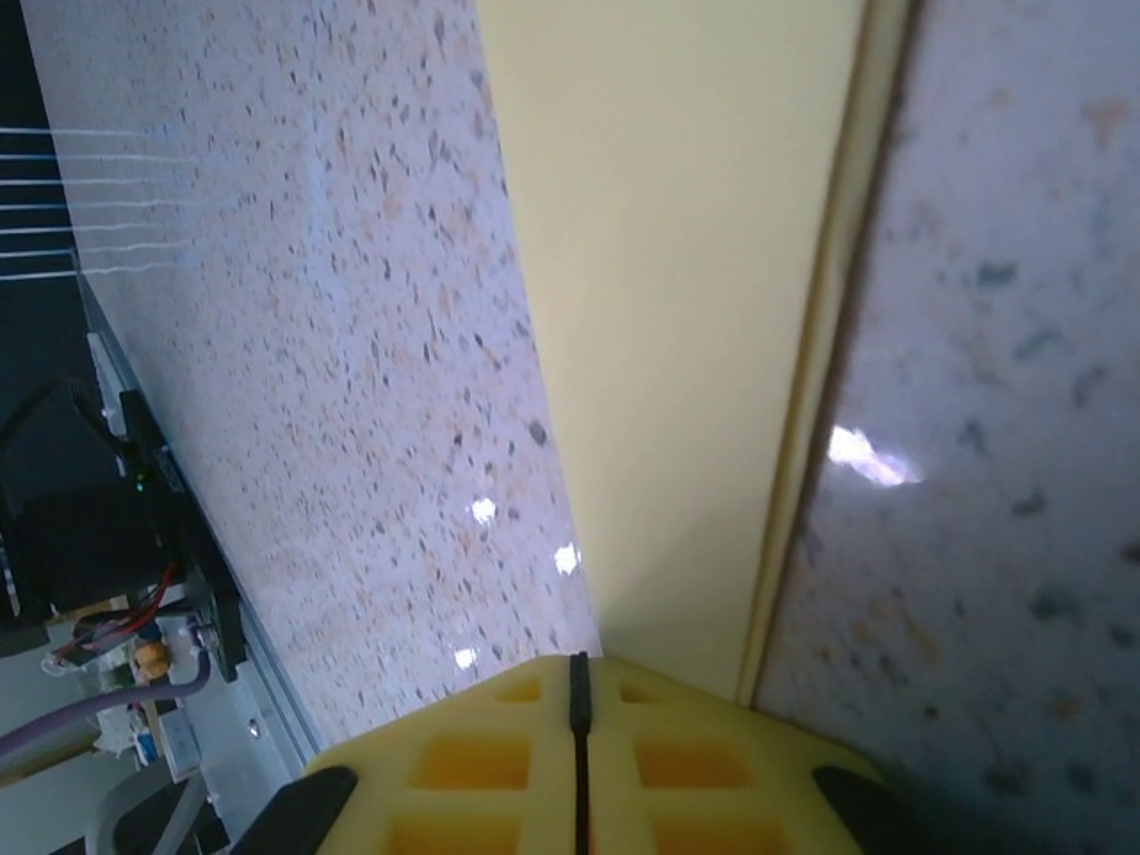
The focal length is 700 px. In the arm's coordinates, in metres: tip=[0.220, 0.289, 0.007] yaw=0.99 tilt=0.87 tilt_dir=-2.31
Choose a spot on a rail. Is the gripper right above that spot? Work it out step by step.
Rail: at (211, 567)
Where the gripper would land: (608, 678)
Error right in the picture ~ -0.278 m
Error up in the picture ~ -0.103 m, ignoring height (the point only appears above the landing spot because of the viewpoint)
Picture right, in the arm's axes = (cos(yaw), sin(yaw)) = (cos(0.99), sin(0.99)) = (0.549, 0.836)
Picture up, in the arm's axes = (-sin(yaw), cos(yaw)) = (-0.836, 0.549)
Move = error right * picture right + error up * picture up = -0.278 * (0.549, 0.836) + (-0.103) * (-0.836, 0.549) = (-0.067, -0.289) m
Target = tip + move = (0.220, 0.289) + (-0.067, -0.289) = (0.153, 0.000) m
Distance to move = sqrt((-0.067)**2 + (-0.289)**2) = 0.297 m
Lined up (within 0.02 m)? 0.297 >= 0.02, so no
